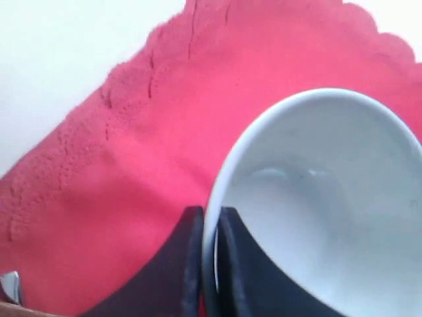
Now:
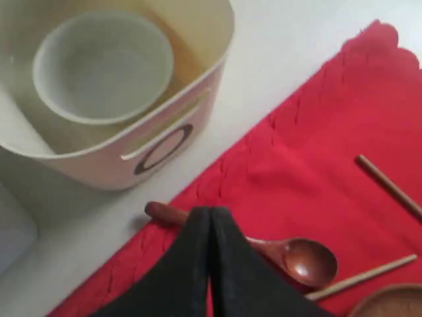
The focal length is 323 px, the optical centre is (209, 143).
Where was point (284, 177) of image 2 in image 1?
[130, 191]
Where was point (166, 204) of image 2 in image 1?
out of view
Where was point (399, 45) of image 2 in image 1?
out of view
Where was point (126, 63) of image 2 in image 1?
out of view
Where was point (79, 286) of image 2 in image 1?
out of view
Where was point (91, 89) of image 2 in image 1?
out of view
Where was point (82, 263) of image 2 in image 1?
out of view
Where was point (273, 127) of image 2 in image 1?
[110, 107]
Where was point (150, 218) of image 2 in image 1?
out of view
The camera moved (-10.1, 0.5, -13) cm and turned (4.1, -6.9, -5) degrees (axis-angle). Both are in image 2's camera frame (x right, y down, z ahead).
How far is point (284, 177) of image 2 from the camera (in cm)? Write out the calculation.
Match in image 1: (130, 191)
Lens distortion: small
Without the rotation = (130, 191) rotated by (-4.1, 6.9, 5) degrees = (165, 208)
Shift in x = 165 - 284 = -119 px
Pixels from centre = 165 - 209 = -44 px
Depth = (focal length * move right - pixels from centre * move ahead) / shift = (323 * (-10.1) - (-44) * (-13)) / (-119) = (-3262.3 - 572) / (-119) = -3834.3 / (-119) = 32.2 cm
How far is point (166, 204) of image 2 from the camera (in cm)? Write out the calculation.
Match in image 1: out of view, so can't triangulate
Estimated depth: about 31.4 cm
